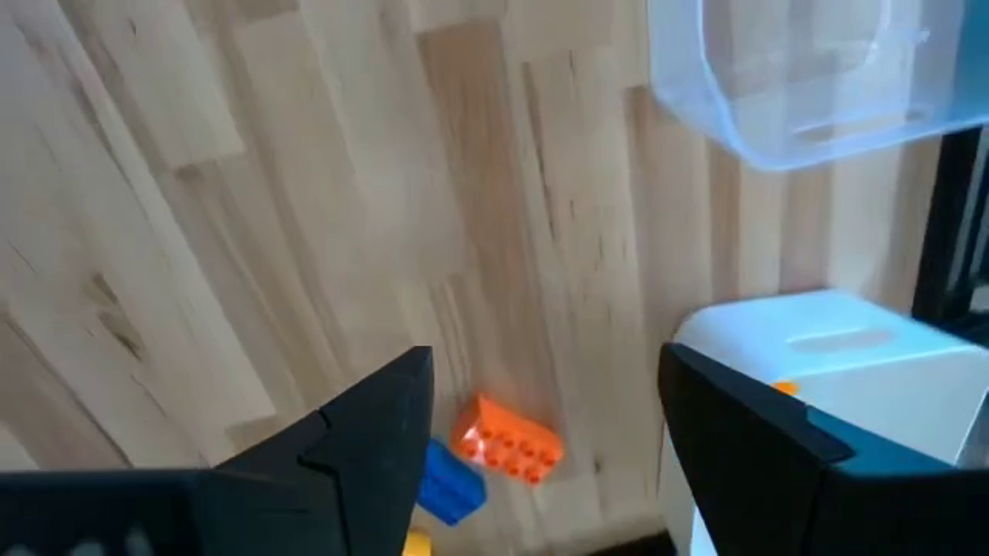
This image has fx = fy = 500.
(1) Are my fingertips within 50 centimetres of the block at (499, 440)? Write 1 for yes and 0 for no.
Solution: 1
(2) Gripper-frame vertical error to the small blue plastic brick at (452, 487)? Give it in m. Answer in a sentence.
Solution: The TCP, moving up or down in gripper coordinates to center on the small blue plastic brick at (452, 487), needs to go 0.177 metres down.
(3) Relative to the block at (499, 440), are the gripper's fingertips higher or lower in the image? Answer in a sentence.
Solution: The gripper's fingertips are higher in the image.
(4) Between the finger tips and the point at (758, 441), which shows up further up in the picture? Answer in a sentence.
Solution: The finger tips are further up in the picture.
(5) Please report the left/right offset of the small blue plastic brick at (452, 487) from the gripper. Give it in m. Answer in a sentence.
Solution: I need to move sideways to line up with the small blue plastic brick at (452, 487), and the move is 0.043 metres to the left.
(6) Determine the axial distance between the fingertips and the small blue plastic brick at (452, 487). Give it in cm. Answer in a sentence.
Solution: The forward distance from the fingertips along the approach axis to the small blue plastic brick at (452, 487) is 15.1 centimetres.
